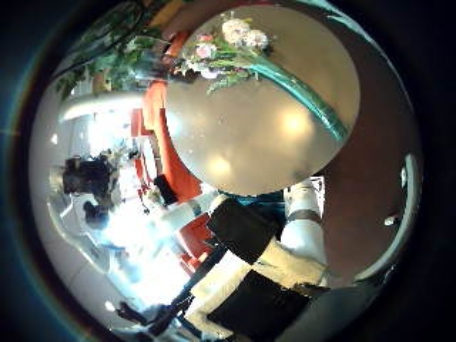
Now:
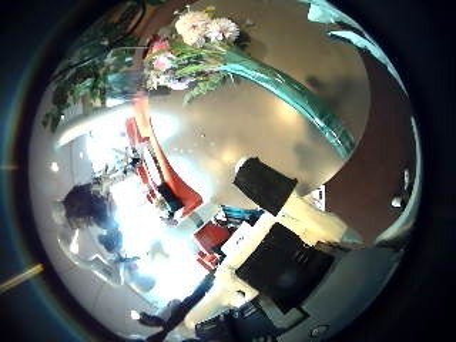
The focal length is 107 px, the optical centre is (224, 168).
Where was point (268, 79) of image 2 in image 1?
[287, 79]
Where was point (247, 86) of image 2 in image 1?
[268, 84]
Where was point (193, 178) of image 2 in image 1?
[199, 165]
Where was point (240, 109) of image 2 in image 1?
[259, 101]
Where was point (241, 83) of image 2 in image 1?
[263, 81]
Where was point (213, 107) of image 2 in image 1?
[235, 98]
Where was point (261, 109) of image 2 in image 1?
[277, 102]
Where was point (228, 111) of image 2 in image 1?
[248, 102]
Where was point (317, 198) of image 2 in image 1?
[317, 190]
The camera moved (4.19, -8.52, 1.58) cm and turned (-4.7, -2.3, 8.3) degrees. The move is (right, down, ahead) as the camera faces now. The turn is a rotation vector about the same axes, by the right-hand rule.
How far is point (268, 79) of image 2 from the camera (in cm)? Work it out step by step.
In image 1: (287, 79)
Lens distortion: too large to triangulate
Depth ≈ 13.3 cm
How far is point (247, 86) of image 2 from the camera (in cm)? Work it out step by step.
In image 1: (268, 84)
Lens distortion: too large to triangulate
Depth ≈ 19.3 cm
